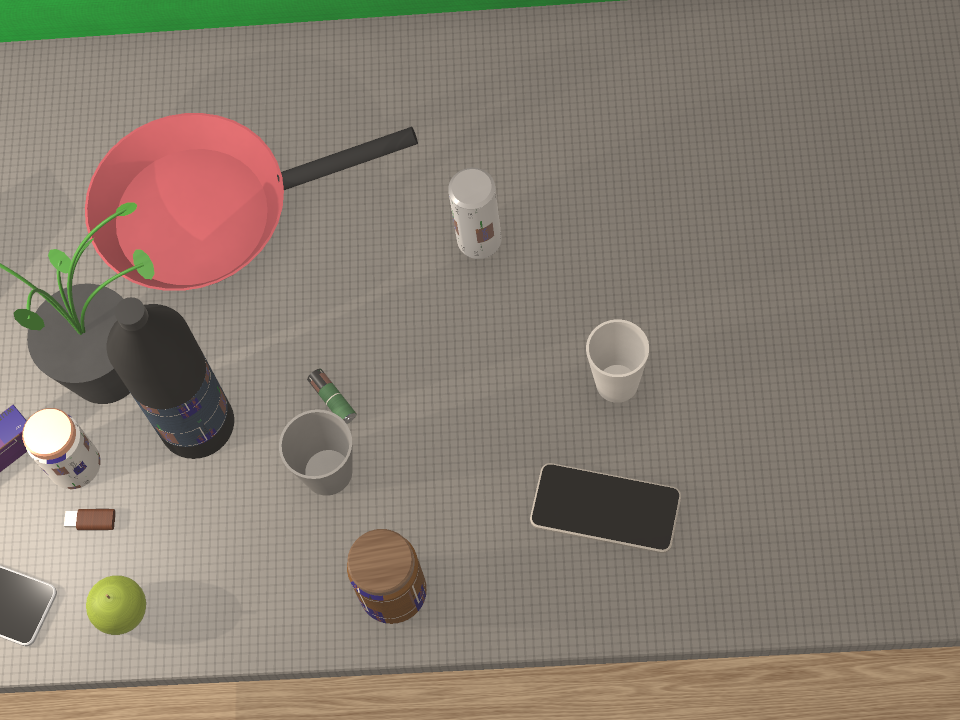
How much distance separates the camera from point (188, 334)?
1.827m

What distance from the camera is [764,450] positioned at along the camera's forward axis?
1983 millimetres

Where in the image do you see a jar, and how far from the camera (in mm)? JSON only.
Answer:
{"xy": [61, 448], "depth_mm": 1921}

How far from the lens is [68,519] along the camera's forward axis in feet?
6.552

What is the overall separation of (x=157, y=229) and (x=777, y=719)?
1.259 meters

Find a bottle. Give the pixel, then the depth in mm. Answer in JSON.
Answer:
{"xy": [169, 378], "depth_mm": 1821}

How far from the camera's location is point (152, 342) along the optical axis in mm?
1785

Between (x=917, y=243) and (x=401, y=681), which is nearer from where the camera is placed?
(x=917, y=243)

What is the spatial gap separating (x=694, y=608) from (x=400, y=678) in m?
0.980

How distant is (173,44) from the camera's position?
2249 millimetres

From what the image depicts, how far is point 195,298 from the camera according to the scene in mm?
2106

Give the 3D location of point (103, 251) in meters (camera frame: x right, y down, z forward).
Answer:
(-0.446, -0.129, 2.096)

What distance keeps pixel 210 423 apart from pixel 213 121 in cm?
40.9

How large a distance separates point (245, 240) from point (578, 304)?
16.11 inches

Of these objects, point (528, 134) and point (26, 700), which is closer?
point (528, 134)

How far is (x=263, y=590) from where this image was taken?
1.958 m

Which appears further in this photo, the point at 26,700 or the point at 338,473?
the point at 26,700

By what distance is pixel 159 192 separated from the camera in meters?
2.161

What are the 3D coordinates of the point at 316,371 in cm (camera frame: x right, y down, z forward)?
(-18.8, 1.3, 203.5)
